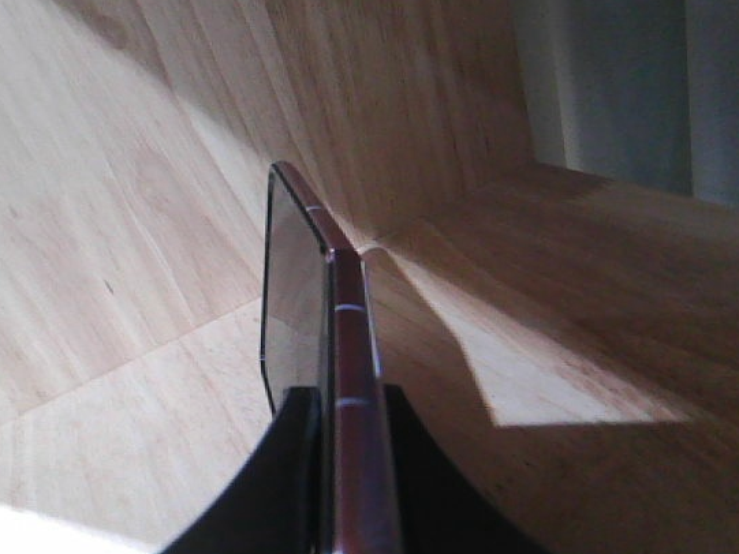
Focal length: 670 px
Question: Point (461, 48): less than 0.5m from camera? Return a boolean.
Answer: True

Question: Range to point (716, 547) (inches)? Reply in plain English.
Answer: The camera sees point (716, 547) at a depth of 5.8in.

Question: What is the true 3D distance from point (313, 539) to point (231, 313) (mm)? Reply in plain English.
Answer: distance from point (313, 539) to point (231, 313) is roughly 215mm

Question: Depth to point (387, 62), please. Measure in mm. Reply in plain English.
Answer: Seen from the camera, point (387, 62) lies at a depth of 276mm.

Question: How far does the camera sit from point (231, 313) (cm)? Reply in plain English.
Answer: The depth of point (231, 313) is 28.4cm.

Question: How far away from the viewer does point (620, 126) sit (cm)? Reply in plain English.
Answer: Point (620, 126) is at a depth of 33.8cm.

